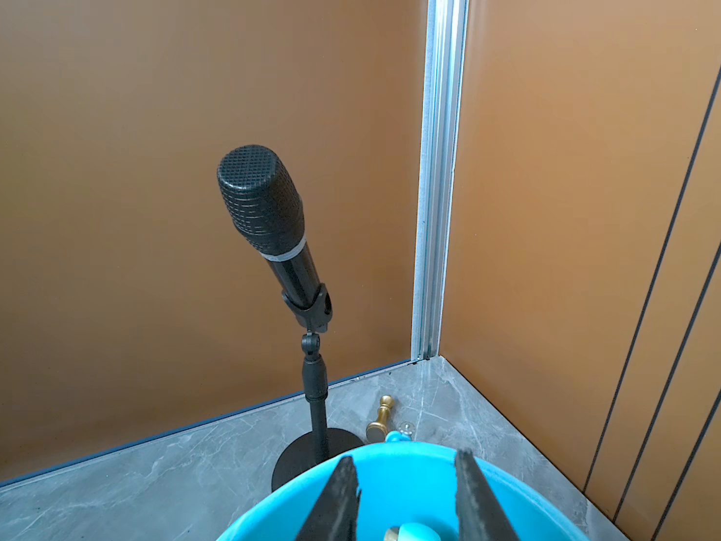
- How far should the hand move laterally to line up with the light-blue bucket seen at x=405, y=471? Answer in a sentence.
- The lateral offset of the light-blue bucket seen at x=405, y=471 from the gripper fingertips is 2 millimetres to the left.
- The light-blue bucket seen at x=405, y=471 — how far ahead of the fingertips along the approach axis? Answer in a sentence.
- Looking down the gripper's axis, the fingertips are behind the light-blue bucket seen at x=405, y=471 by 77 millimetres.
